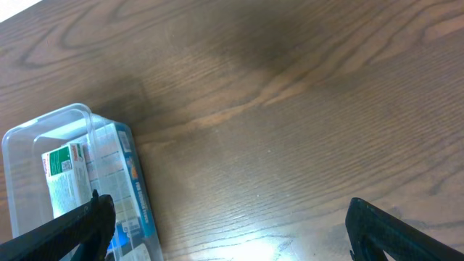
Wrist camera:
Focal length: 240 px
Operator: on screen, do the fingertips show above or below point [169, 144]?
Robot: Below.
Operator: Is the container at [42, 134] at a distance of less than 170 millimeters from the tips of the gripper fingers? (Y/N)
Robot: N.
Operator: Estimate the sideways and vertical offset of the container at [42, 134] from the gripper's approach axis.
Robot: Left 259 millimeters, down 68 millimeters.
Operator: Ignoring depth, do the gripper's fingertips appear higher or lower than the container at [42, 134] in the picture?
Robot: Lower.
